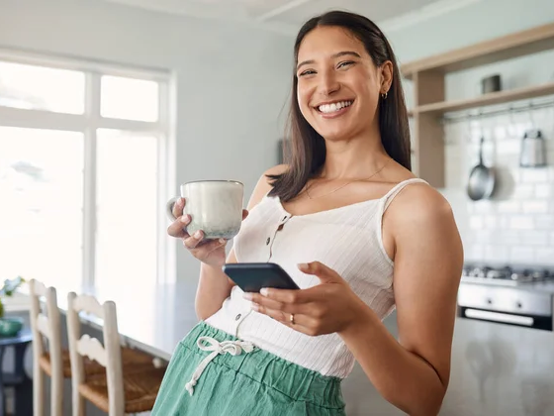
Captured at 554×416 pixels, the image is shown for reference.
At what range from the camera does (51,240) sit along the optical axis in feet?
14.0

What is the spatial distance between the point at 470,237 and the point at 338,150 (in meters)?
3.39

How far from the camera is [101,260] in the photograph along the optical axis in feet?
14.7

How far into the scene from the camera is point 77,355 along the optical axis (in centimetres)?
209

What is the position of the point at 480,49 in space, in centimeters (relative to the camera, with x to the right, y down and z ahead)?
(127, -99, 388)

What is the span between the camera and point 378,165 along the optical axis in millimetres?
1085

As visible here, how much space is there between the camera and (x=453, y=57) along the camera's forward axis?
407 centimetres

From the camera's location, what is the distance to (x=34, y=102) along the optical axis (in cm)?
418

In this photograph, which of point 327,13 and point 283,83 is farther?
point 283,83

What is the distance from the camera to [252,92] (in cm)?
504

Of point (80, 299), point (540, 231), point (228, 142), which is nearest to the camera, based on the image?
point (80, 299)

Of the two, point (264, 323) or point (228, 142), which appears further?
point (228, 142)

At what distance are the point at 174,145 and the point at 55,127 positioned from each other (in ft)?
2.80

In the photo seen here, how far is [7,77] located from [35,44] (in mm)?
294

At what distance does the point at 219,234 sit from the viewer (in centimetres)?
102

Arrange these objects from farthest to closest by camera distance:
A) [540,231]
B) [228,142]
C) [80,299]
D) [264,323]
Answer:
[228,142] → [540,231] → [80,299] → [264,323]

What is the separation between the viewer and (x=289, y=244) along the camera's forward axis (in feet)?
3.39

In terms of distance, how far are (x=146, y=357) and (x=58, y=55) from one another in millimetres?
2563

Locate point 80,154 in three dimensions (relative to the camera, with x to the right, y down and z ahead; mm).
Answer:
(-1386, -380, 4381)

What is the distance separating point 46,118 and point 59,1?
78cm

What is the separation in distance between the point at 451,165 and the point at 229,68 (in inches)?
73.8

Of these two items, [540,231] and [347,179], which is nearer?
[347,179]

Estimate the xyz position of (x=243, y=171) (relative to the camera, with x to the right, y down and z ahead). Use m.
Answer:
(-0.27, -0.29, 4.99)
